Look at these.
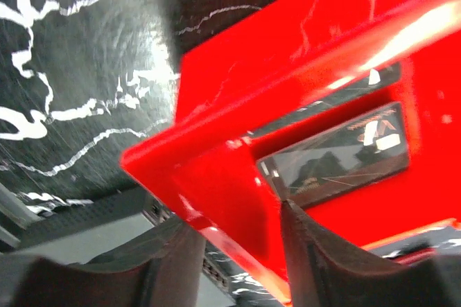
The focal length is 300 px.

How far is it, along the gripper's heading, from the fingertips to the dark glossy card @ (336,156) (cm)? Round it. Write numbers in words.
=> four centimetres
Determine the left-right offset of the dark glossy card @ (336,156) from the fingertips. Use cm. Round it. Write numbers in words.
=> right five centimetres
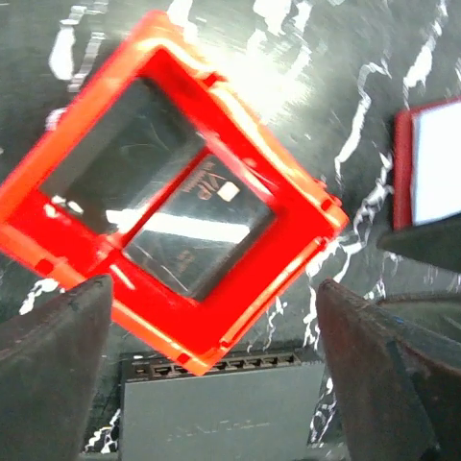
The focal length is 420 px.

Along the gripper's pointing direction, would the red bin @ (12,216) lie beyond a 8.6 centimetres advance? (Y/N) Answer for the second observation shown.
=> N
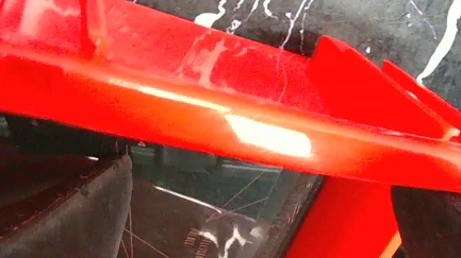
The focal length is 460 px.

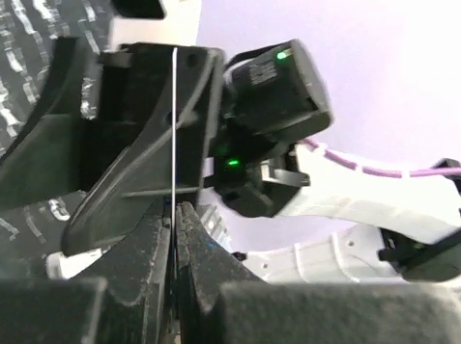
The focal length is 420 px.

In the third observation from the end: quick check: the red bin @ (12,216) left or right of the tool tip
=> left
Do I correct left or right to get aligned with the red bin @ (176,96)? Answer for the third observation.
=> left
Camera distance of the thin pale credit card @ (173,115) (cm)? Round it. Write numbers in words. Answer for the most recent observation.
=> twenty-one centimetres
